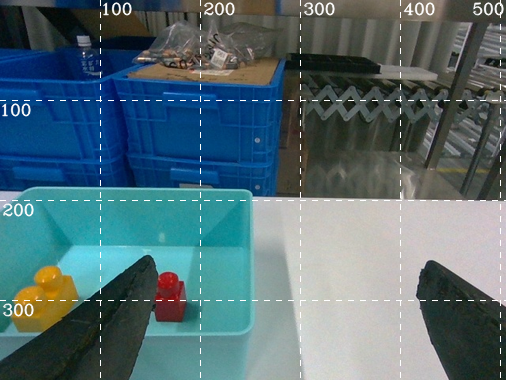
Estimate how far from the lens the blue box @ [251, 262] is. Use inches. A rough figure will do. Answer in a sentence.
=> The distance from the camera to the blue box @ [251, 262] is 12 inches.
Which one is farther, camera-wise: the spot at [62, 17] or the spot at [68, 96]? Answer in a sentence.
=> Of the spot at [62, 17] and the spot at [68, 96], the one farther from the camera is the spot at [62, 17].
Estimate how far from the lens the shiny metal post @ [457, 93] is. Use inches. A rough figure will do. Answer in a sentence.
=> In this image, the depth of the shiny metal post @ [457, 93] is roughly 48 inches.
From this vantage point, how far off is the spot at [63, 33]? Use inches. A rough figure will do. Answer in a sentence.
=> From the viewpoint of this photo, the spot at [63, 33] is 52 inches away.
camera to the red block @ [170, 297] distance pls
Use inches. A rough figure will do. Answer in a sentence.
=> The red block @ [170, 297] lies at roughly 14 inches from the camera.
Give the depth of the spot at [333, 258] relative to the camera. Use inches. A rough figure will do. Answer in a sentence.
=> The distance from the camera to the spot at [333, 258] is 19 inches.
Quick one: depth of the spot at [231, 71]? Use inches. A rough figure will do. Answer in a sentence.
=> Judging by eye, the spot at [231, 71] is 30 inches from the camera.
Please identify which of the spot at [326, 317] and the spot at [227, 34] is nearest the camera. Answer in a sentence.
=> Looking at the spot at [326, 317] and the spot at [227, 34], what sits nearer the lens is the spot at [326, 317].
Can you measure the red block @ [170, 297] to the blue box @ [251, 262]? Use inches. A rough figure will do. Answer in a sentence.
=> From the red block @ [170, 297] to the blue box @ [251, 262] it is 4 inches.
